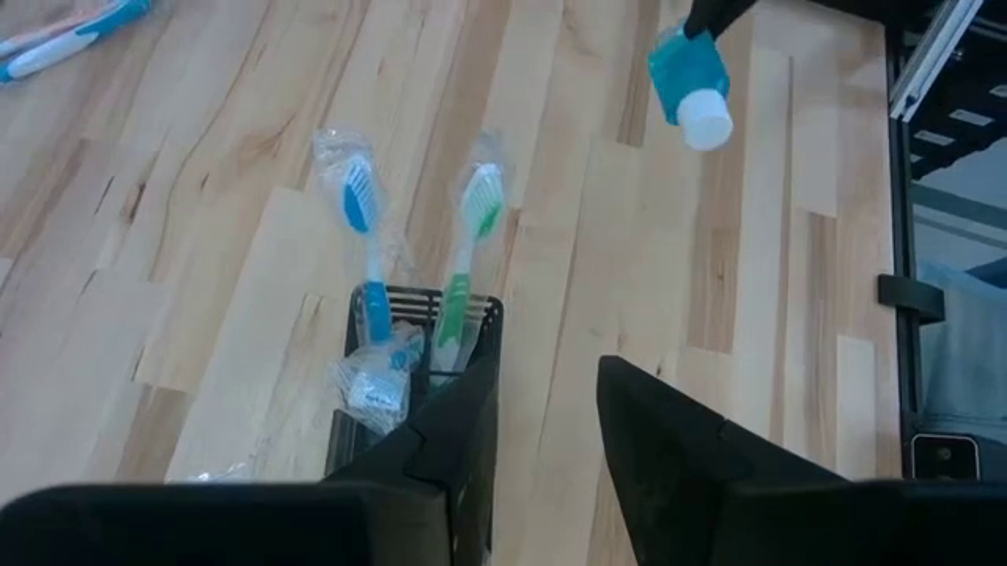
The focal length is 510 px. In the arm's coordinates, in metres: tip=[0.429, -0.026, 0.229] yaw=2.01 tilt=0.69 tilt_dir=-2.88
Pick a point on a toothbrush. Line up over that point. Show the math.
Toothbrush: pixel (483, 198)
Going straight down, the gripper lands at: (473, 433)
Error right in the picture ≈ -0.011 m
Error up in the picture ≈ 0.069 m
Picture right, in the arm's axes = (cos(yaw), sin(yaw)) = (cos(2.01), sin(2.01)) = (-0.425, 0.905)
Picture up, in the arm's axes = (-sin(yaw), cos(yaw)) = (-0.905, -0.425)
Move = error right × picture right + error up × picture up = -0.011 × (-0.425, 0.905) + 0.069 × (-0.905, -0.425) = (-0.058, -0.039) m
Target = tip + move = (0.429, -0.026) + (-0.058, -0.039) = (0.371, -0.065) m
Length of the move = √((-0.058)² + (-0.039)²) = 0.070 m
Lined up before the move (within 0.02 m)? 0.070 ≥ 0.02, so no
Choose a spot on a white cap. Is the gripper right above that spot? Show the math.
White cap: pixel (704, 120)
Going straight down, the gripper lands at: (473, 433)
Error right in the picture ≈ 0.098 m
Error up in the picture ≈ 0.137 m
Picture right, in the arm's axes = (cos(yaw), sin(yaw)) = (cos(2.01), sin(2.01)) = (-0.425, 0.905)
Picture up, in the arm's axes = (-sin(yaw), cos(yaw)) = (-0.905, -0.425)
Move = error right × picture right + error up × picture up = 0.098 × (-0.425, 0.905) + 0.137 × (-0.905, -0.425) = (-0.166, 0.030) m
Target = tip + move = (0.429, -0.026) + (-0.166, 0.030) = (0.263, 0.004) m
Length of the move = √((-0.166)² + 0.030²) = 0.169 m
Lined up (within 0.02 m)? 0.169 ≥ 0.02, so no
